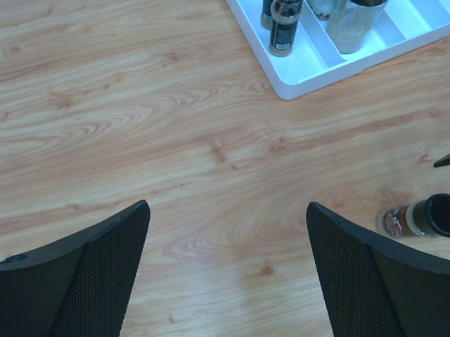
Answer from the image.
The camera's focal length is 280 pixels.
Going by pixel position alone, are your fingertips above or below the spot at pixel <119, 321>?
above
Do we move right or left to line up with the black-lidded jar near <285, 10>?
right
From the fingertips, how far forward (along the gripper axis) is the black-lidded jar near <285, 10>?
29.3 cm
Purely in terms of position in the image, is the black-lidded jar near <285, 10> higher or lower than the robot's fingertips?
higher
